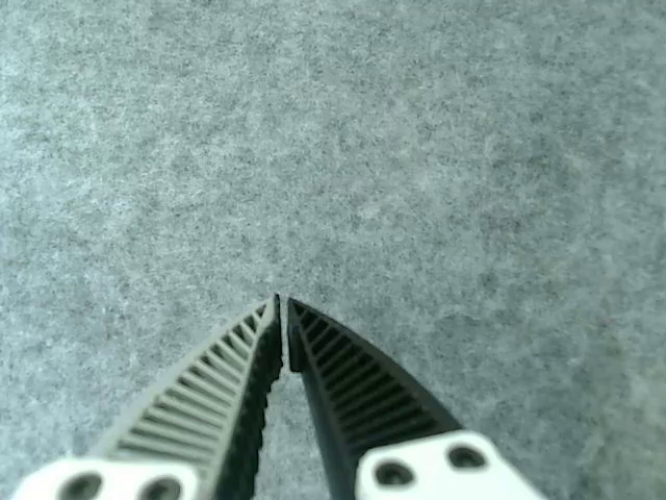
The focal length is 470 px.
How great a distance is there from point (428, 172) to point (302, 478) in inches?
4.32

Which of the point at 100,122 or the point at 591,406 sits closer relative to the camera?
the point at 591,406

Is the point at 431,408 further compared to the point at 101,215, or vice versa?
the point at 101,215

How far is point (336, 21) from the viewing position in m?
0.18

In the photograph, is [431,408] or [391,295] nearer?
[431,408]

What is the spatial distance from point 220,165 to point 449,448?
128 mm

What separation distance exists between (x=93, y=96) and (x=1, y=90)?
0.124 ft

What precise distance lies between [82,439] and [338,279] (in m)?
0.10

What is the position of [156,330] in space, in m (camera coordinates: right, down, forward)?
(-0.059, 0.026, 0.160)

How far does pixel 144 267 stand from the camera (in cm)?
16.4

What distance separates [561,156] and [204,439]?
146 mm

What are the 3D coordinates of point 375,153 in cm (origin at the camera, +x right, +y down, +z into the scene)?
(1.6, -3.6, 16.8)

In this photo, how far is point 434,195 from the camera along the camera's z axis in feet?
0.54

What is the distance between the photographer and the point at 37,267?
166 mm

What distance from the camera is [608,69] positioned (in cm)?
17.0

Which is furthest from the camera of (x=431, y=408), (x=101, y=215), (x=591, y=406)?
(x=101, y=215)

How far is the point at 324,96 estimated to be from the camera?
17.4cm

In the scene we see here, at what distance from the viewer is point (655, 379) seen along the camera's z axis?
14.8cm

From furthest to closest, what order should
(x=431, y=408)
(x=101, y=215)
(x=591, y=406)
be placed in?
(x=101, y=215) → (x=591, y=406) → (x=431, y=408)

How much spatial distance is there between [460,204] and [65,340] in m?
0.14

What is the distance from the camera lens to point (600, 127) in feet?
0.54

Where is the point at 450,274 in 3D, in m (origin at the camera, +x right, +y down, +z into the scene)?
(0.040, 0.007, 0.158)

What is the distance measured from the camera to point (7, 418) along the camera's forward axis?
0.515 ft
